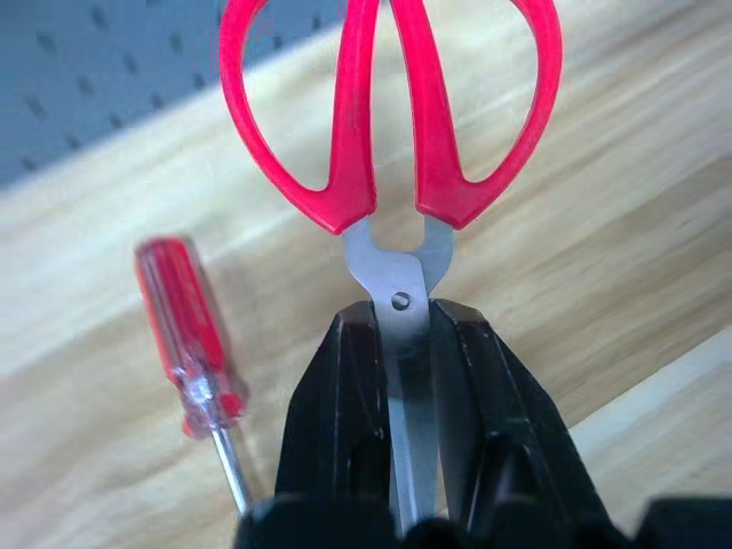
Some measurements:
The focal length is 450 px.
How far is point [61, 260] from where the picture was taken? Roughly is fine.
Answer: approximately 21 centimetres
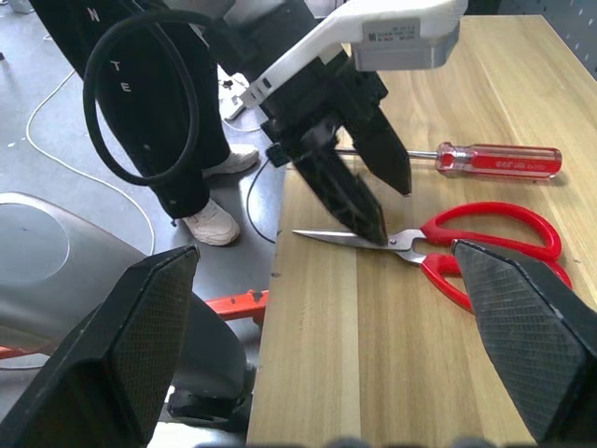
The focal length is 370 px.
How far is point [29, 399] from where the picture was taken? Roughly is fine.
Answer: approximately 5 centimetres
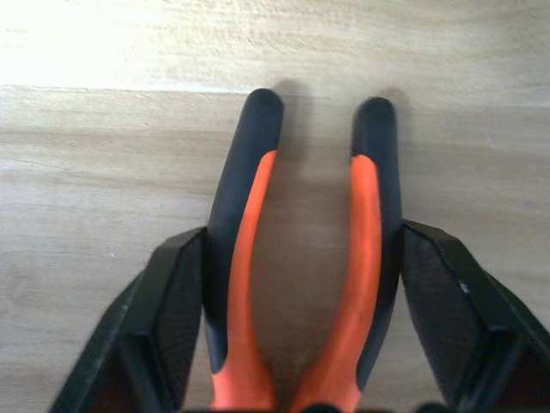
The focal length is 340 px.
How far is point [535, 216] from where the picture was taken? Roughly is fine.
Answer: approximately 11 centimetres
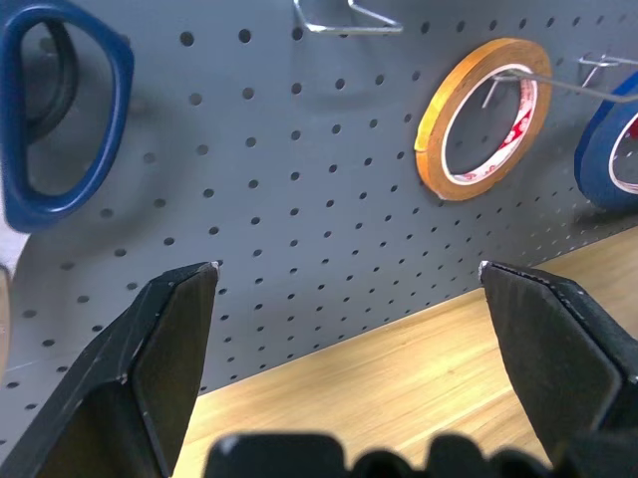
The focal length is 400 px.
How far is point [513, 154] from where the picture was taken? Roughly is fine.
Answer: approximately 29 centimetres
